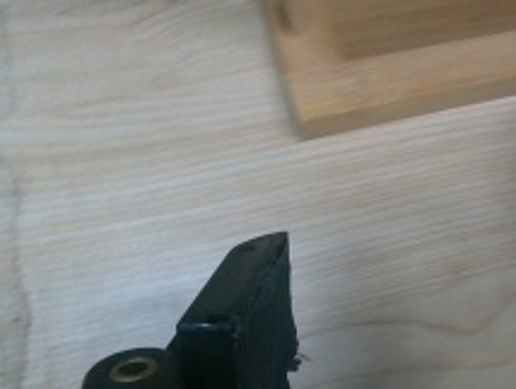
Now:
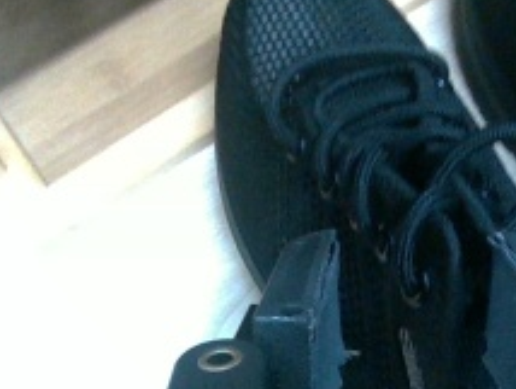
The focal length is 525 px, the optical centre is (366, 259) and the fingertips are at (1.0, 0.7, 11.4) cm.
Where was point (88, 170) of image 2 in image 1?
[394, 61]
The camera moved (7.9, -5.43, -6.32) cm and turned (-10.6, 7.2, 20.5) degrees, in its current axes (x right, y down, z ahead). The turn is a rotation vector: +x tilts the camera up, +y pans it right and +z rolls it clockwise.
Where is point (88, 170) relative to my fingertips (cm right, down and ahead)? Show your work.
In image 1: (394, 61)
Lens distortion: small
Without the rotation = (394, 61) rotated by (10.6, -7.2, -20.5) degrees = (231, -45)
Parallax in y = -45 - 170 = -215 px
Pixels from centre = -45 - 259 = -304 px
Depth = (focal length · move down - pixels from centre · move ahead) / parallax = (525 · (-5.43) - (-304) · (-6.32)) / (-215) = (-2850.75 - 1921.28) / (-215) = -4772.03 / (-215) = 22.2 cm
Right of the camera = (x - centre x) · depth / focal length = (88 - 366) · 22.2 / 525 = -11.8 cm
Down from the camera = (y - centre y) · depth / focal length = (170 - 259) · 22.2 / 525 = -3.8 cm
From the fingertips = (right, down, depth) - fingertips = (-11.8, -3.8, 22.2) - (1.0, 0.7, 11.4) = (-12.8, -4.5, 10.8) cm
Is that point where the fingertips would close? no
